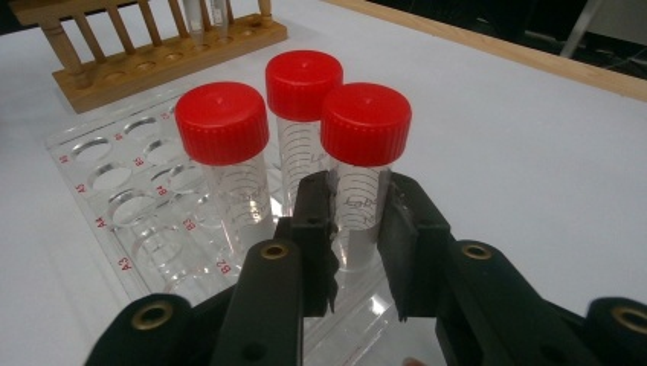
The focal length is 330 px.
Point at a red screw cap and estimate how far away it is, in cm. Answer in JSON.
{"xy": [366, 110], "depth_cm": 6.2}
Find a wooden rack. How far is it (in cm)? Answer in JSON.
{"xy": [98, 81], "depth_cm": 31.1}
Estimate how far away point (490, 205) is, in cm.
21.8
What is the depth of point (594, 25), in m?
1.313
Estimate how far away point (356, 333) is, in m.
0.160
